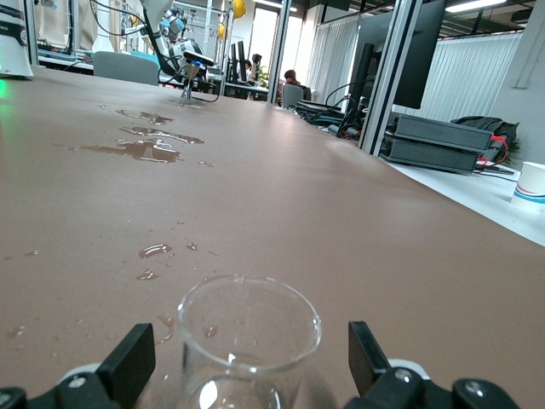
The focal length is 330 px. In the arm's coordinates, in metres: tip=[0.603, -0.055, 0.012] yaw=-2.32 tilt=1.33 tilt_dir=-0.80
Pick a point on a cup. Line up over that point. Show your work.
Cup: at (250, 330)
Going straight down, the gripper lands at: (244, 365)
Error right in the picture ≈ 0.002 m
Error up in the picture ≈ 0.026 m
Picture right, in the arm's axes = (cos(yaw), sin(yaw)) = (cos(-2.32), sin(-2.32)) = (-0.681, -0.732)
Picture up, in the arm's axes = (-sin(yaw), cos(yaw)) = (0.732, -0.681)
Move = error right × picture right + error up × picture up = 0.002 × (-0.681, -0.732) + 0.026 × (0.732, -0.681) = (0.018, -0.019) m
Goal = tip + move = (0.603, -0.055) + (0.018, -0.019) = (0.621, -0.074) m
Length of the move = √(0.018² + (-0.019)²) = 0.026 m
Lined up to begin with (within 0.02 m)? 0.026 ≥ 0.02, so no
